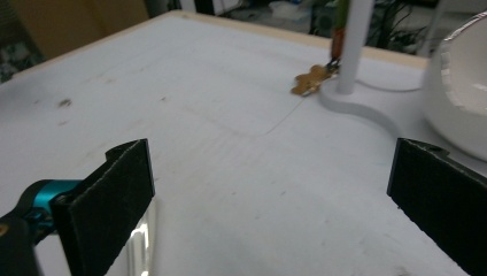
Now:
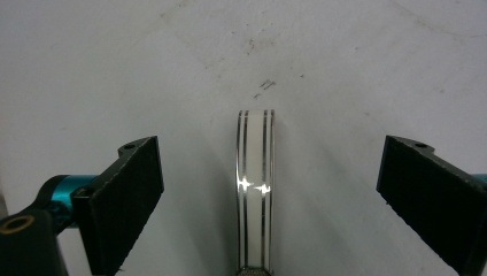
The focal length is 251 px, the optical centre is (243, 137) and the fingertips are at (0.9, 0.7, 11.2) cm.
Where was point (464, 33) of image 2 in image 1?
[256, 134]
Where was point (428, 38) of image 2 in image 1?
[239, 140]
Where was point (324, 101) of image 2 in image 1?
[185, 183]
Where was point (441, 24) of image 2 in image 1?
[245, 132]
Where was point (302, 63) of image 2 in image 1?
[173, 165]
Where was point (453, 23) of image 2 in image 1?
[250, 131]
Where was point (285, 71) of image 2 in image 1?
[163, 171]
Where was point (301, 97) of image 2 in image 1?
[172, 183]
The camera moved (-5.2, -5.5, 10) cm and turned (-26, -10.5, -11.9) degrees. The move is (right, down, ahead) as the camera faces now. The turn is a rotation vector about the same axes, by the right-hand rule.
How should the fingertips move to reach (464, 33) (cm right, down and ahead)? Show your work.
Same point in image 1: (256, 134)
Lens distortion: small
With the camera's turn undone = (256, 134) rotated by (26, 10.5, 11.9) degrees = (322, 18)
Parallax in x = 322 − 464 = -142 px
Pixels from centre = 322 − 243 = 79 px
Depth = (focal length × move right − pixels from centre × move ahead) / parallax = (251 × (-5.2) − 79 × 10) / (-142) = (-1305.2 − 790) / (-142) = -2095.2 / (-142) = 14.8 cm
Right of the camera ≈ 13.2 cm
Down from the camera ≈ -6.2 cm
From the fingertips = (right, down, depth) − fingertips = (13.2, -6.2, 14.8) − (0.9, 0.7, 11.2) = (12.3, -6.9, 3.6) cm
Between the fingers? no
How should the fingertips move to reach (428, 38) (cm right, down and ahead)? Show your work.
Same point in image 1: (239, 140)
Lens distortion: small
With the camera's turn undone = (239, 140) rotated by (26, 10.5, 11.9) degrees = (300, 22)
Parallax in x = 300 − 428 = -128 px
Pixels from centre = 300 − 243 = 57 px
Depth = (focal length × move right − pixels from centre × move ahead) / parallax = (251 × (-5.2) − 57 × 10) / (-128) = (-1305.2 − 570) / (-128) = -1875.2 / (-128) = 14.7 cm
Right of the camera ≈ 11.0 cm
Down from the camera ≈ -5.9 cm
From the fingertips = (right, down, depth) − fingertips = (11.0, -5.9, 14.7) − (0.9, 0.7, 11.2) = (10.1, -6.6, 3.5) cm
Between the fingers? no
